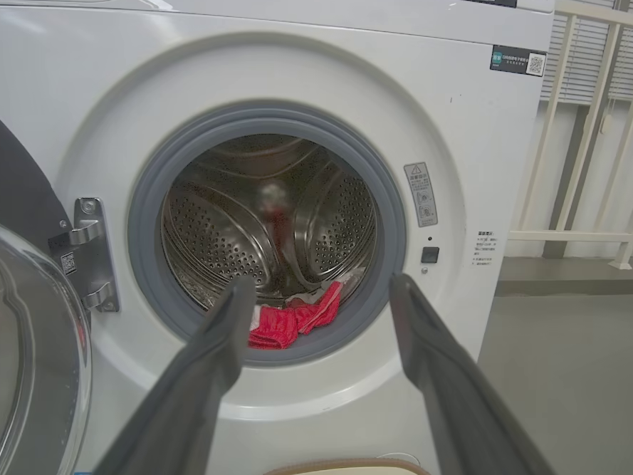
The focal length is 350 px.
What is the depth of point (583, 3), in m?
1.03
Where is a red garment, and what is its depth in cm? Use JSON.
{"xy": [286, 322], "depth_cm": 49.3}
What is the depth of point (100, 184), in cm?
35.9
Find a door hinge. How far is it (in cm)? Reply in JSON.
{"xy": [80, 251], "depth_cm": 35.1}
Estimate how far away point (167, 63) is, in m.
0.33
